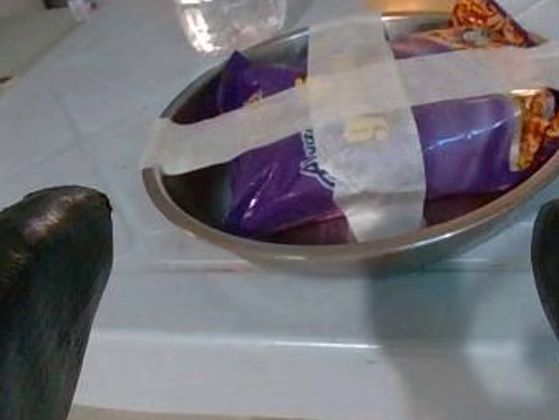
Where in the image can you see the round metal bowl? 189,193
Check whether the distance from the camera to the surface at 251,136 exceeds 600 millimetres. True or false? False
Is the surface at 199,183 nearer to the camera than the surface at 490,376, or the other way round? The surface at 490,376
